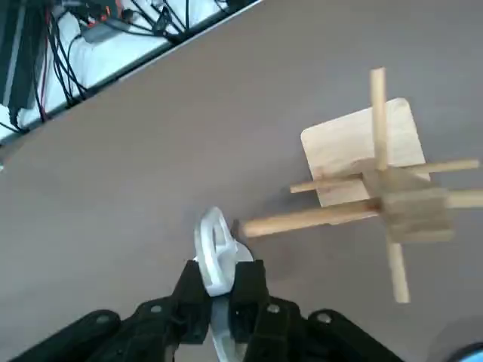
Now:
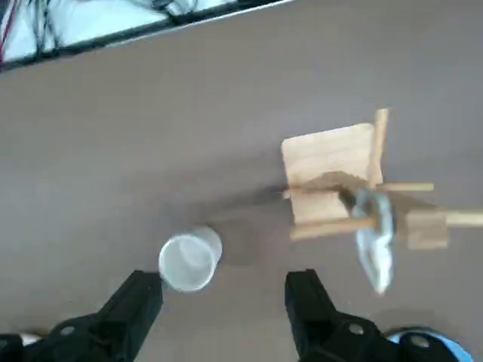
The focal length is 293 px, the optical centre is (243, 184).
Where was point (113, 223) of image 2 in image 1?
[152, 244]
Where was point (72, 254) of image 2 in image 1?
[122, 278]
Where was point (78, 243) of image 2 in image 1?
[126, 267]
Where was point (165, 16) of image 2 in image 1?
[165, 40]
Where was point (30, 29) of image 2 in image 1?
[59, 82]
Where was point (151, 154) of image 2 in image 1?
[174, 173]
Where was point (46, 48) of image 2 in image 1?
[73, 95]
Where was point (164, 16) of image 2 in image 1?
[164, 40]
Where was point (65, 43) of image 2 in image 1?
[88, 85]
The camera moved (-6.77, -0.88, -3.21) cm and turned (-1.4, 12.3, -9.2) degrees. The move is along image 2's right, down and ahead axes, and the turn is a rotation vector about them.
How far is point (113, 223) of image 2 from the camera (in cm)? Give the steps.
Same point in image 1: (152, 244)
Lens distortion: small
With the camera's turn undone = (152, 244) rotated by (1.4, -12.3, 9.2) degrees = (69, 220)
Parallax in x = 69 - 113 = -44 px
Pixels from centre = 69 - 243 = -174 px
Depth = (focal length × move right - pixels from centre × move ahead) / parallax = (293 × (-6.77) - (-174) × (-3.21)) / (-44) = (-1983.61 - 558.54) / (-44) = -2542.15 / (-44) = 57.8 cm
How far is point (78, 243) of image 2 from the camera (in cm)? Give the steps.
Same point in image 1: (126, 267)
Lens distortion: small
With the camera's turn undone = (126, 267) rotated by (1.4, -12.3, 9.2) degrees = (33, 242)
Parallax in x = 33 - 78 = -45 px
Pixels from centre = 33 - 243 = -210 px
Depth = (focal length × move right - pixels from centre × move ahead) / parallax = (293 × (-6.77) - (-210) × (-3.21)) / (-45) = (-1983.61 - 674.1) / (-45) = -2657.71 / (-45) = 59.1 cm
